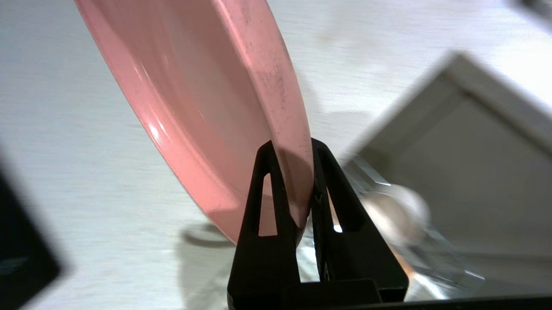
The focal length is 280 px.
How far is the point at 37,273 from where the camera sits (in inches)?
11.55

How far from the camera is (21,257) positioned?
29.7cm

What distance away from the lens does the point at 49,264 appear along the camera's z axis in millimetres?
295

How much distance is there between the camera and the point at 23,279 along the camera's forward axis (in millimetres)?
293

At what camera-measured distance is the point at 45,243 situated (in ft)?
0.982

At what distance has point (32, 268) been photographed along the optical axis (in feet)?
0.965
